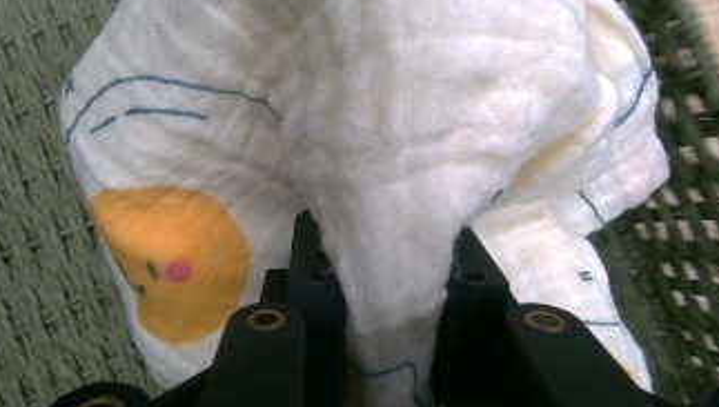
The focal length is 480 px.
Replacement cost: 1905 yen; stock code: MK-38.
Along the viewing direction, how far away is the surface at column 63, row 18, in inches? Around 7.0 inches
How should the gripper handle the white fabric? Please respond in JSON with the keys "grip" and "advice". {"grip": "gentle but secure pinch on a bunched fold", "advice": "Lift slowly and avoid snagging or stretching the soft weave."}
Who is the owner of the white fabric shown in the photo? The photo does not allow me to tell who owns the white fabric.
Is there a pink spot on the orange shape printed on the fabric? Yes, there is a pink spot on the orange shape.
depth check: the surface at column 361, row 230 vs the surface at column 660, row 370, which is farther The surface at column 660, row 370
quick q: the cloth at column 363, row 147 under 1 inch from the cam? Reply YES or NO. NO
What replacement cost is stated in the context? The stated replacement cost is 1905 yen.
